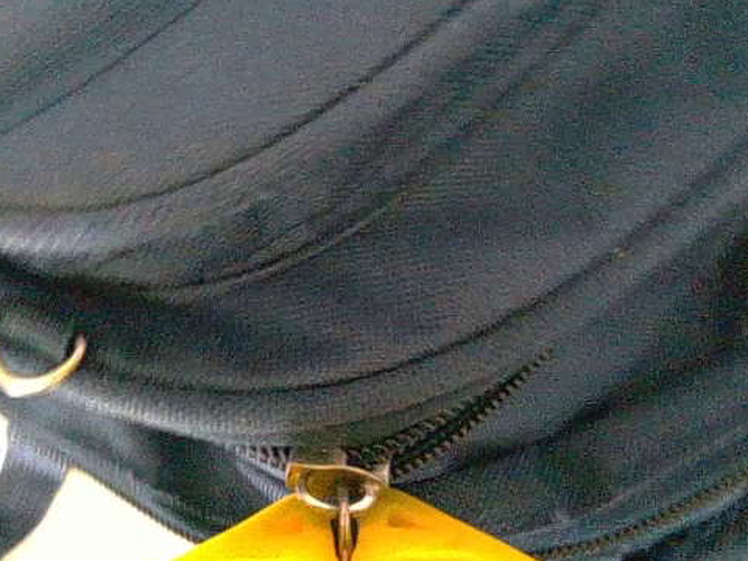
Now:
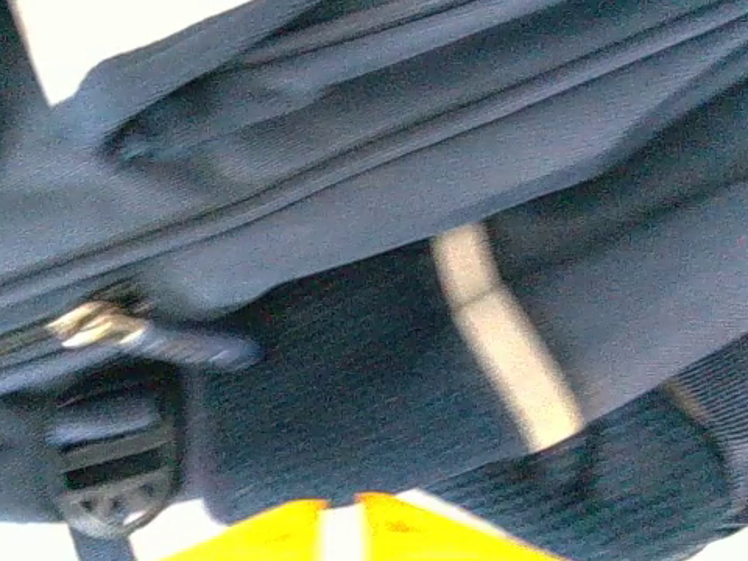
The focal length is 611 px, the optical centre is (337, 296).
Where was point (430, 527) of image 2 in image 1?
on the gripper
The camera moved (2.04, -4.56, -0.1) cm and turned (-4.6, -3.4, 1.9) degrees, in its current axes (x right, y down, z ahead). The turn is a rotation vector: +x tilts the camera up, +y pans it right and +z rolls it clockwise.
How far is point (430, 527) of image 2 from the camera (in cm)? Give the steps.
Same point in image 1: it moves with the camera, so can't triangulate
Depth ≈ 7.9 cm
